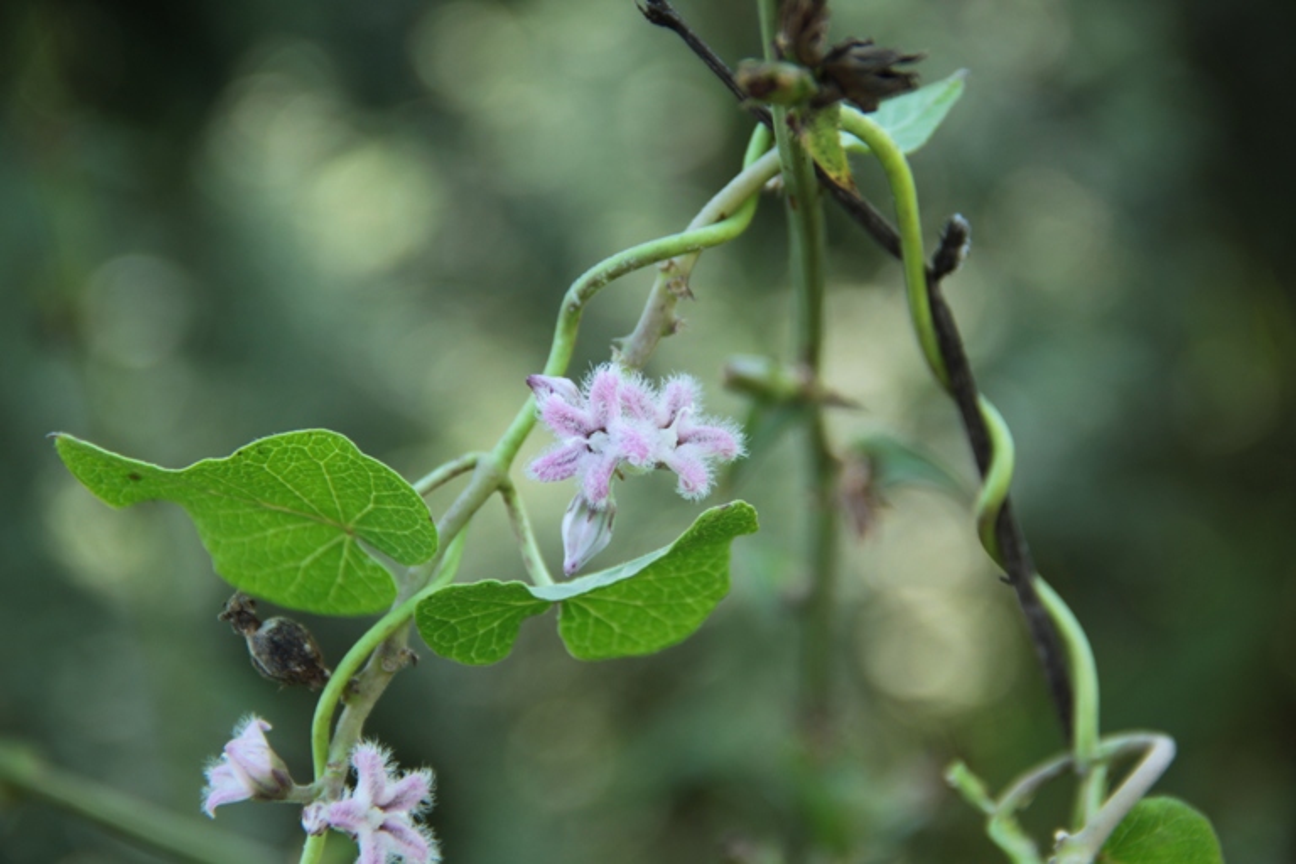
| the star-shaped flower at x=623, y=444 real width (meters) | 0.02 |
| the unopened flower bud at x=247, y=770 overall length (meters) | 0.01 |
| length (the young green leaf at x=282, y=515) (meters) | 0.04 |
| distance from the young green leaf at x=282, y=515 to the dried brown seed pod at x=277, y=645 (meters) | 0.02 |
